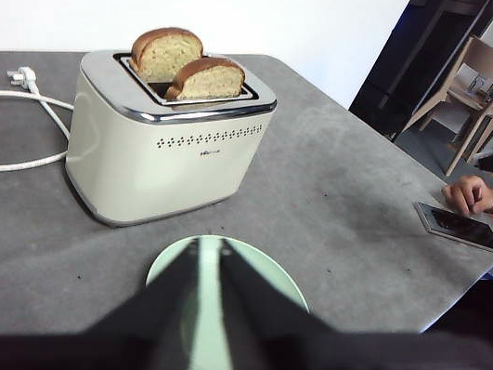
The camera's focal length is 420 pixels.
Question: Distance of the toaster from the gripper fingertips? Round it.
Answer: 35 cm

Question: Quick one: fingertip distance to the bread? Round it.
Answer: 38 cm

